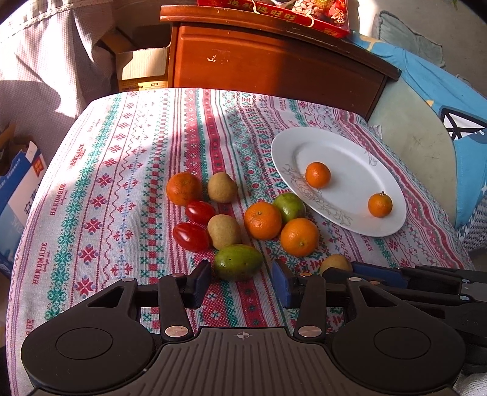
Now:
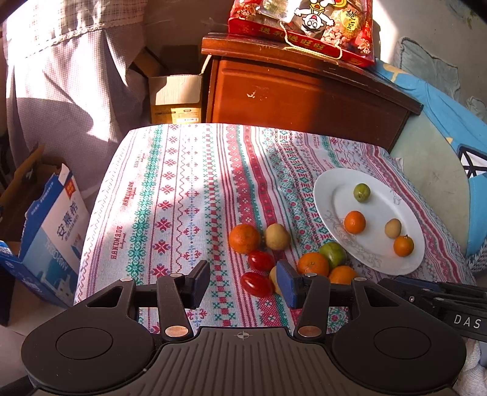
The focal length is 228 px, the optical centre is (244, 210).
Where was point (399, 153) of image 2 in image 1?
[377, 121]
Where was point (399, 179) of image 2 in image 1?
[376, 144]
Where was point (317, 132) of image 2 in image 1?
[283, 95]
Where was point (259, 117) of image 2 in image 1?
[221, 82]
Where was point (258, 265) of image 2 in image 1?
[197, 217]
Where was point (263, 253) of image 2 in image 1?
[204, 204]
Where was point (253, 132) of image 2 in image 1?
[213, 95]
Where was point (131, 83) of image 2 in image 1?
[98, 59]
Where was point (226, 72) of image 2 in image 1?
[186, 37]
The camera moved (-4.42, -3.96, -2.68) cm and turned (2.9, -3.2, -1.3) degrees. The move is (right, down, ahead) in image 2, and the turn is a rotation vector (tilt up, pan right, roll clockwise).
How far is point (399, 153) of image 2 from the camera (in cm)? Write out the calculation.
In image 1: (377, 121)
Lens distortion: too large to triangulate
Estimated depth ≈ 46.2 cm
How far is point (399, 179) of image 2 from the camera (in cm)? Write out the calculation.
In image 1: (376, 144)
Lens distortion: too large to triangulate
Estimated depth ≈ 40.6 cm
